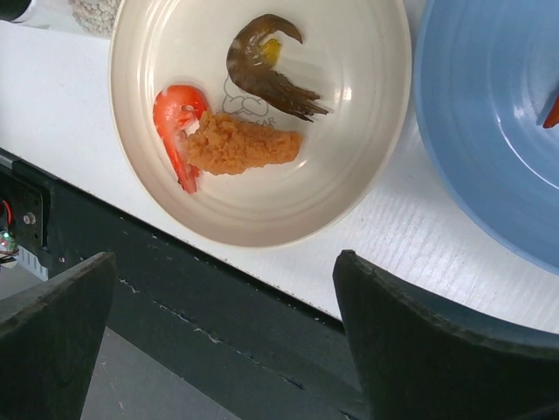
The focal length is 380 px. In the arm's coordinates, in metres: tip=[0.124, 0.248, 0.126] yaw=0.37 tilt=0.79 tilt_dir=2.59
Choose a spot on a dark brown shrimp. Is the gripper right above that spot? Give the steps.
Dark brown shrimp: pixel (251, 59)
Where the gripper would land: (312, 202)
Offset right in the picture ≈ -0.041 m
Offset up in the picture ≈ 0.085 m
Picture right, in the arm's axes = (cos(yaw), sin(yaw)) = (cos(0.37), sin(0.37)) = (0.932, 0.362)
Picture up, in the arm's axes = (-sin(yaw), cos(yaw)) = (-0.362, 0.932)
Move = offset right × picture right + offset up × picture up = -0.041 × (0.932, 0.362) + 0.085 × (-0.362, 0.932) = (-0.069, 0.064) m
Goal = tip + move = (0.124, 0.248) + (-0.069, 0.064) = (0.055, 0.312) m
Distance to move = √((-0.069)² + 0.064²) = 0.094 m
Lined up (within 0.02 m)? 0.094 ≥ 0.02, so no
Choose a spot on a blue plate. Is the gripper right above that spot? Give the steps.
Blue plate: pixel (501, 50)
Where the gripper would land: (312, 202)
Offset right in the picture ≈ 0.084 m
Offset up in the picture ≈ 0.082 m
Picture right, in the arm's axes = (cos(yaw), sin(yaw)) = (cos(0.37), sin(0.37)) = (0.932, 0.362)
Picture up, in the arm's axes = (-sin(yaw), cos(yaw)) = (-0.362, 0.932)
Move = offset right × picture right + offset up × picture up = 0.084 × (0.932, 0.362) + 0.082 × (-0.362, 0.932) = (0.049, 0.107) m
Goal = tip + move = (0.124, 0.248) + (0.049, 0.107) = (0.173, 0.355) m
Distance to move = √(0.049² + 0.107²) = 0.118 m
Lined up (within 0.02 m)? 0.118 ≥ 0.02, so no
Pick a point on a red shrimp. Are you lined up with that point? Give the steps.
Red shrimp: pixel (180, 104)
Where the gripper would land: (312, 202)
Offset right in the picture ≈ -0.096 m
Offset up in the picture ≈ 0.059 m
Picture right, in the arm's axes = (cos(yaw), sin(yaw)) = (cos(0.37), sin(0.37)) = (0.932, 0.362)
Picture up, in the arm's axes = (-sin(yaw), cos(yaw)) = (-0.362, 0.932)
Move = offset right × picture right + offset up × picture up = -0.096 × (0.932, 0.362) + 0.059 × (-0.362, 0.932) = (-0.111, 0.020) m
Goal = tip + move = (0.124, 0.248) + (-0.111, 0.020) = (0.013, 0.268) m
Distance to move = √((-0.111)² + 0.020²) = 0.113 m
Lined up (within 0.02 m)? 0.113 ≥ 0.02, so no
